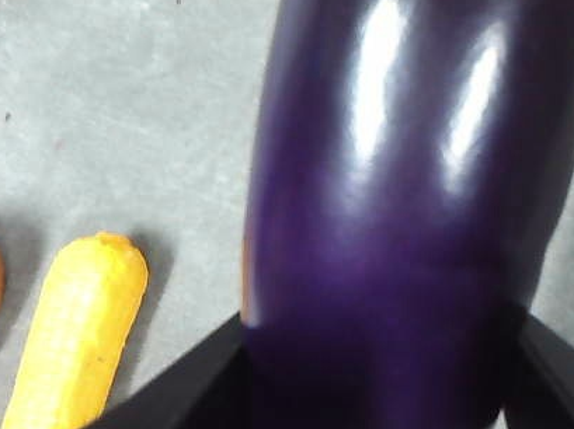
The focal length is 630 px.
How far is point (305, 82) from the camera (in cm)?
8.0
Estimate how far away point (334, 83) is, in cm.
7.7
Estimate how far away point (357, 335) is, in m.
0.08
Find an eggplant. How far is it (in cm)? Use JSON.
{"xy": [444, 17], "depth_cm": 7.3}
